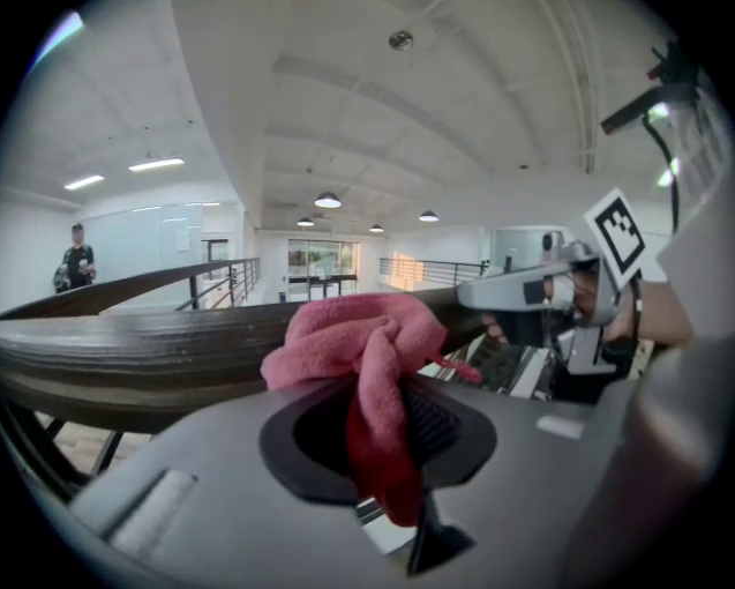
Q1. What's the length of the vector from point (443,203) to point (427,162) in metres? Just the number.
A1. 1.82

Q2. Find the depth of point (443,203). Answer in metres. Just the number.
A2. 5.19

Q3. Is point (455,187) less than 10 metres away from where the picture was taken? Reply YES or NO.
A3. YES.

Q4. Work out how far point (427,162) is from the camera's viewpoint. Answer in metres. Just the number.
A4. 3.73

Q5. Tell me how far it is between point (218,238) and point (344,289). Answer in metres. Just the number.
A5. 5.96

